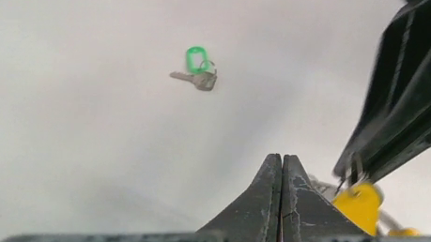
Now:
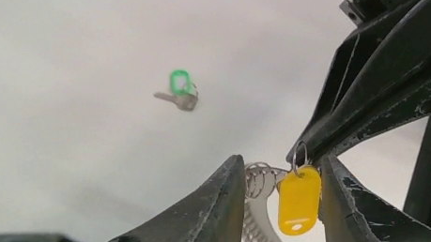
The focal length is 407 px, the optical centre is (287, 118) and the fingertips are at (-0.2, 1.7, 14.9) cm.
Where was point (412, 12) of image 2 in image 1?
out of view
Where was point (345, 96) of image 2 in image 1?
[405, 91]
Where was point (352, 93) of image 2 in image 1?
[416, 87]
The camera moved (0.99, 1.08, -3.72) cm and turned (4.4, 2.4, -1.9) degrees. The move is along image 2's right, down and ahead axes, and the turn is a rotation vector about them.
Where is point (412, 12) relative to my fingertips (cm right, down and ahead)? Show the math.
Match in image 1: out of view, so can't triangulate
Depth by eye: about 16.2 cm
Right of the camera = (x - centre x) * depth / focal length = (412 - 287) * 16.2 / 407 = 5.0 cm
Down from the camera = (y - centre y) * depth / focal length = (12 - 118) * 16.2 / 407 = -4.2 cm
From the fingertips = (right, down, depth) - fingertips = (5.0, -4.2, 16.2) - (-0.2, 1.7, 14.9) = (5.2, -5.9, 1.3) cm
If I closed now, would that point be between the fingertips? no
